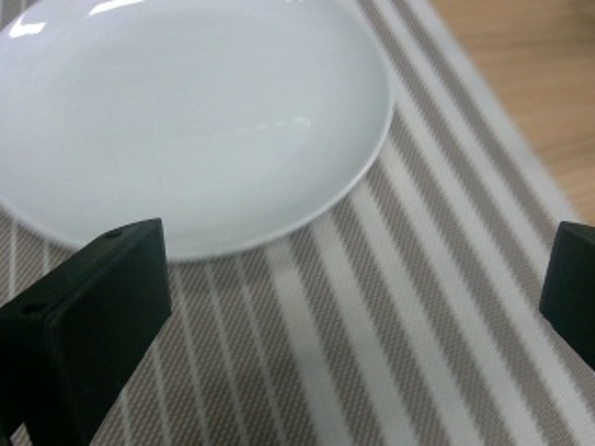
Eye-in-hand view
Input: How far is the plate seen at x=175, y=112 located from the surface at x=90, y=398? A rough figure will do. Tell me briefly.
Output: Close to 0.17 m.
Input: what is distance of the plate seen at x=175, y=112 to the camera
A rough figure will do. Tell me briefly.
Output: The plate seen at x=175, y=112 sits about 0.21 m away.
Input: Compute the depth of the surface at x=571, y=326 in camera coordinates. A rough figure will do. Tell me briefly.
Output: Its depth is about 0.08 m.
